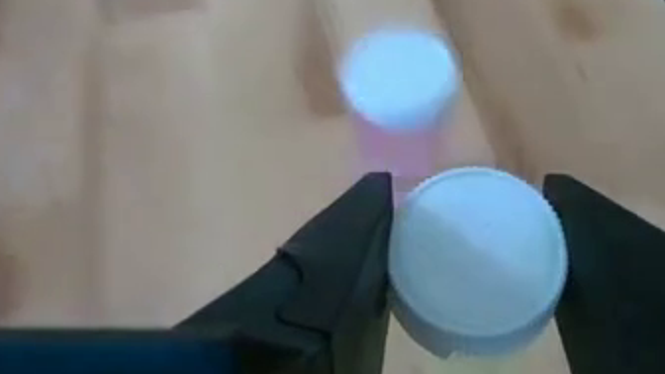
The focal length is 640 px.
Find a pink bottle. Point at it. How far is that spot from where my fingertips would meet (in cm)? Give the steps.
Where the fingertips would meet: at (479, 206), depth ≈ 11.0 cm
Pink bottle: at (400, 72), depth ≈ 15.5 cm
Forward = object depth - fingertip depth = 15.5 - 11.0 = 4.5 cm
Right of the fingertips ≈ -1.5 cm
Down from the fingertips ≈ -2.4 cm
Distance = √(forward² + right² + down²) = √(4.5² + (-1.5)² + (-2.4)²) = 5.3 cm
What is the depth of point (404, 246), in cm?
9.0
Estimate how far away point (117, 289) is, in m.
0.181
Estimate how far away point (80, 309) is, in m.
0.177
